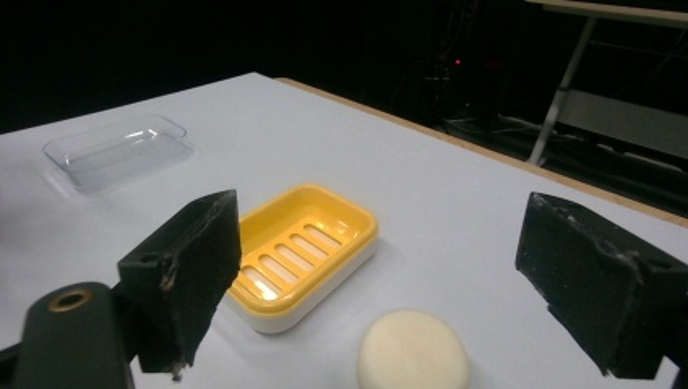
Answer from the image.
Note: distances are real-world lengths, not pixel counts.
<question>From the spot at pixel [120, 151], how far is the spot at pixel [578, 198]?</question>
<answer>0.552m</answer>
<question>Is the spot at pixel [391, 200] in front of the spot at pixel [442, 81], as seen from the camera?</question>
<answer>yes</answer>
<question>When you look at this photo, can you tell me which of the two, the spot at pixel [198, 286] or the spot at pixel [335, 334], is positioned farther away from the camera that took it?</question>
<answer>the spot at pixel [335, 334]</answer>
